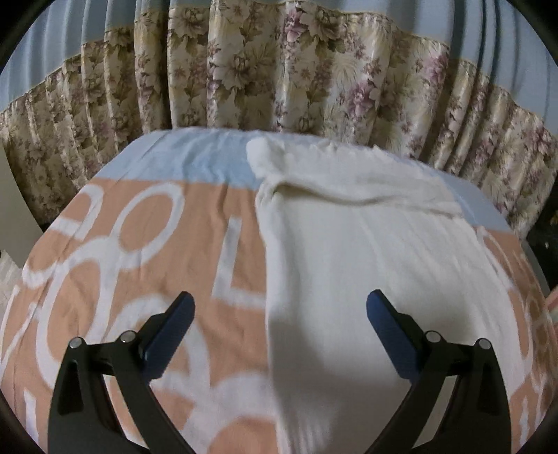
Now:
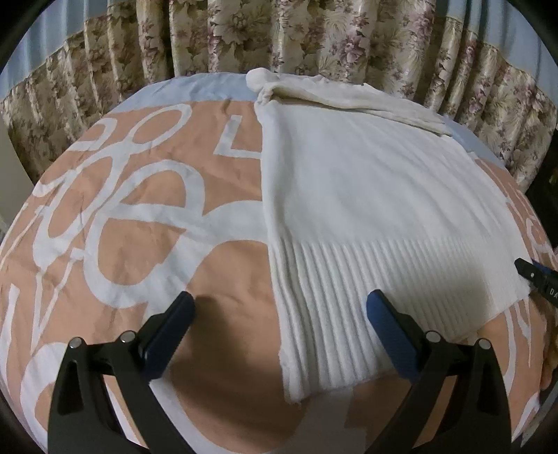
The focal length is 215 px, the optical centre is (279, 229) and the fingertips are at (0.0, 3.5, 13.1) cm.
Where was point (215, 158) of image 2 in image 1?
[213, 305]
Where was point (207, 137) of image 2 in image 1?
[202, 261]
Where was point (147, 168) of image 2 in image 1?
[140, 304]
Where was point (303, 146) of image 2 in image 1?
[311, 276]
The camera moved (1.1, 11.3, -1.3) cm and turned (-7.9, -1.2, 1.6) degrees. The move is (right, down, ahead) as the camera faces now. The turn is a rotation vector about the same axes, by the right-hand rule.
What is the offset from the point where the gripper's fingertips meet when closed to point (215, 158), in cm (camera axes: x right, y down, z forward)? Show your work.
Same point in image 1: (213, 305)
Lens distortion: too large to triangulate
Depth by eye ≈ 19.8 cm
Right of the camera ≈ -6.4 cm
Down from the camera ≈ -7.0 cm
Offset = (right, down, depth) - fingertips = (-6.4, -7.0, 19.8) - (0.0, 3.5, 13.1) = (-6.4, -10.5, 6.7) cm
Between the fingers? no
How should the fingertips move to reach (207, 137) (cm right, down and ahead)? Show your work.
Same point in image 1: (202, 261)
Lens distortion: too large to triangulate
Depth by eye ≈ 22.4 cm
Right of the camera ≈ -8.4 cm
Down from the camera ≈ -10.7 cm
Offset = (right, down, depth) - fingertips = (-8.4, -10.7, 22.4) - (0.0, 3.5, 13.1) = (-8.4, -14.2, 9.3) cm
Between the fingers? no
